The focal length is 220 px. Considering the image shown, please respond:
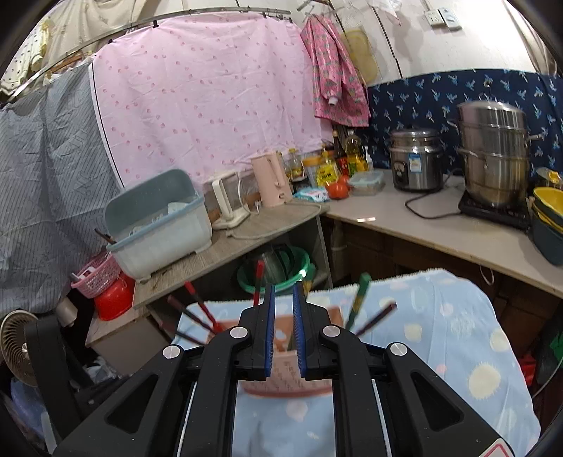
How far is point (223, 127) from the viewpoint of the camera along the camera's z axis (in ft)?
3.007

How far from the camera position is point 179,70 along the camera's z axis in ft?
2.294

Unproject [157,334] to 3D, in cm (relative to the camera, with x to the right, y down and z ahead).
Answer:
(-47.4, 36.9, 66.5)

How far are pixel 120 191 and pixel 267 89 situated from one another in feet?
2.930

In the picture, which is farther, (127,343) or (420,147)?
(420,147)

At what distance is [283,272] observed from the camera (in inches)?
38.29

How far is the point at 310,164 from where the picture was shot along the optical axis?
1086 millimetres

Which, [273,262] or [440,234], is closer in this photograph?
[440,234]

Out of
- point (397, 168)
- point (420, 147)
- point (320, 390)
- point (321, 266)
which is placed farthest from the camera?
point (321, 266)

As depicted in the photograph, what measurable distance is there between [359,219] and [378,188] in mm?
284

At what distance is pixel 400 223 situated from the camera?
0.629 m

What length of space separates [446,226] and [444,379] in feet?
1.561

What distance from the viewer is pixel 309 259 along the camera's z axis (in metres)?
0.967

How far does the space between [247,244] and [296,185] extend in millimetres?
523

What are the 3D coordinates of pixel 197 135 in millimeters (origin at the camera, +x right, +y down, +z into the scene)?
(-387, -460, 860)

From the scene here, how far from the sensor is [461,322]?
10.79 inches

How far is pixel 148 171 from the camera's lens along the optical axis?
0.799 meters

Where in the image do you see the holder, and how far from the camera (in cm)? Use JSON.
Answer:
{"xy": [281, 372], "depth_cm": 25.1}
